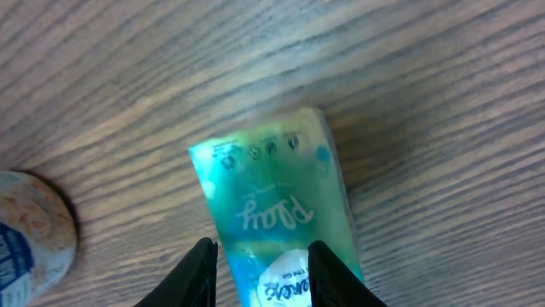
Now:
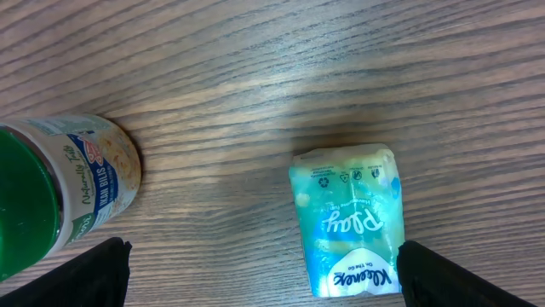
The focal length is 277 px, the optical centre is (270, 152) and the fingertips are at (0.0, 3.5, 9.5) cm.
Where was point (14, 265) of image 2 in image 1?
out of view
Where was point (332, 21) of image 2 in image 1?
out of view
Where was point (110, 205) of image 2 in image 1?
[24, 279]
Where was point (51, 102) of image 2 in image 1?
out of view
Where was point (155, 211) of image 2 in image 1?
[103, 268]
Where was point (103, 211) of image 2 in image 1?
[13, 289]
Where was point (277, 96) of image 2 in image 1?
[205, 100]
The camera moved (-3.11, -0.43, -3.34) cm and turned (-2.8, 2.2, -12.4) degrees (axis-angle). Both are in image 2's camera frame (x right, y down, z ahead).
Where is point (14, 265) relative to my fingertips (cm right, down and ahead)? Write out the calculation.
Same point in image 1: out of view, so can't triangulate
Estimated depth ~ 10.3 cm
Right of the camera = (x - centre x) * depth / focal length = (14 - 270) * 10.3 / 277 = -9.5 cm
Down from the camera = (y - centre y) * depth / focal length = (265 - 152) * 10.3 / 277 = 4.2 cm
From the fingertips = (right, down, depth) - fingertips = (-9.5, 4.2, 10.3) - (0.0, 3.5, 9.5) = (-9.5, 0.7, 0.8) cm
Between the fingers? no
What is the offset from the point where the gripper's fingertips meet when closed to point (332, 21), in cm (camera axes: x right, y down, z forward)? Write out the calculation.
Same point in image 1: out of view, so can't triangulate
Estimated depth ~ 14.2 cm
Right of the camera = (x - centre x) * depth / focal length = (332 - 270) * 14.2 / 277 = 3.2 cm
Down from the camera = (y - centre y) * depth / focal length = (21 - 152) * 14.2 / 277 = -6.7 cm
From the fingertips = (right, down, depth) - fingertips = (3.2, -6.7, 14.2) - (0.0, 3.5, 9.5) = (3.2, -10.2, 4.7) cm
Between the fingers? no
